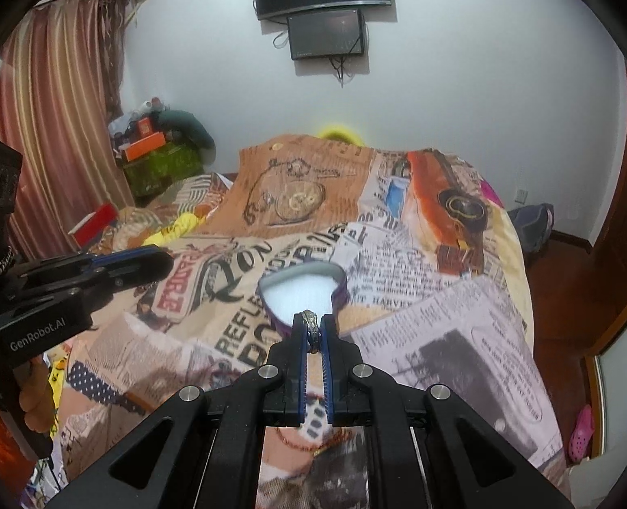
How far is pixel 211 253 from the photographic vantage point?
1.344 ft

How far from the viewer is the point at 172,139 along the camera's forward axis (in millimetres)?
1343

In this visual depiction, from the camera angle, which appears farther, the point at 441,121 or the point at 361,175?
the point at 441,121

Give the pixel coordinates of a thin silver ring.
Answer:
(312, 331)

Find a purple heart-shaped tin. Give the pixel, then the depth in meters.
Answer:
[305, 291], 0.279 meters

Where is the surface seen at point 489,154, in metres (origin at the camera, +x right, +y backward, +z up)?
(1.015, -1.103, 0.585)

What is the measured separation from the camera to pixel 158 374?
19.9 cm

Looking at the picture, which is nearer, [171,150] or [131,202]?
[171,150]

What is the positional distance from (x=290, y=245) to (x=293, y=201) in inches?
10.91

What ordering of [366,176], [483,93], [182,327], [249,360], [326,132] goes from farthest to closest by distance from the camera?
[326,132]
[483,93]
[366,176]
[182,327]
[249,360]

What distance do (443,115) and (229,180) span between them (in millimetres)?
1154

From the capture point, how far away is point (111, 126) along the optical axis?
1236 millimetres

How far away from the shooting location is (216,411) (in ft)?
0.197

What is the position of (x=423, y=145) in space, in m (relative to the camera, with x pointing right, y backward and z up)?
(0.623, -1.230, 0.621)

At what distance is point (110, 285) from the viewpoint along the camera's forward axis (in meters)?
0.094

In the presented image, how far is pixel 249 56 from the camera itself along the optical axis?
1.132 metres

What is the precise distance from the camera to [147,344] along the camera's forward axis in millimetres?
247

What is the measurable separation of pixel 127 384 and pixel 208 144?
68.26 inches

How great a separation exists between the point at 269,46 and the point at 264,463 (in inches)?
65.81
